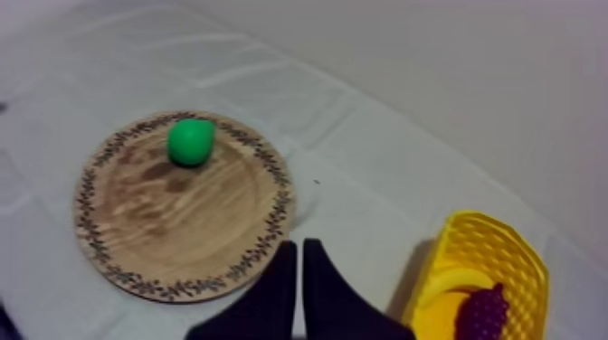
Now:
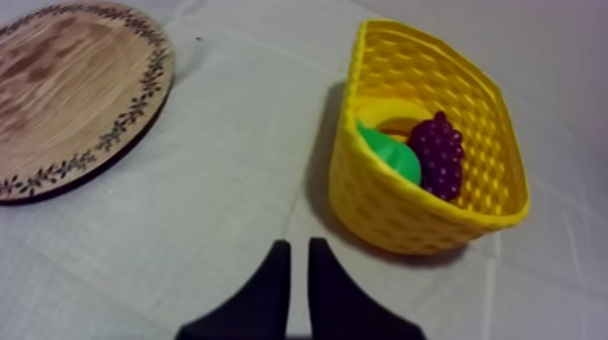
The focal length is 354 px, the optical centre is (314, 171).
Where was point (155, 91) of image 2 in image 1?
[277, 234]
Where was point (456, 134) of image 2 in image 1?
[504, 304]
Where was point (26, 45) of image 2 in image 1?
[163, 149]
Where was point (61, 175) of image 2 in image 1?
[196, 292]
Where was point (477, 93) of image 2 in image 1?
[530, 271]
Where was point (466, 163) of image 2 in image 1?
[505, 329]
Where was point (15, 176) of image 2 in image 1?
[157, 281]
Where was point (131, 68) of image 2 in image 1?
[258, 204]
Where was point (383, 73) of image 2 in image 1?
[461, 244]
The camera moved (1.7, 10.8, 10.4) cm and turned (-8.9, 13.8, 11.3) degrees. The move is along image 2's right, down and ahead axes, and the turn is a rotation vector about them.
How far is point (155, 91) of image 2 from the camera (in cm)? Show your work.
In image 1: (277, 234)
Lens distortion: too large to triangulate
Depth by eye ≈ 31.3 cm
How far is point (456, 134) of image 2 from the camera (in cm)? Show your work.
In image 1: (504, 304)
Lens distortion: too large to triangulate
Depth by eye ≈ 35.7 cm
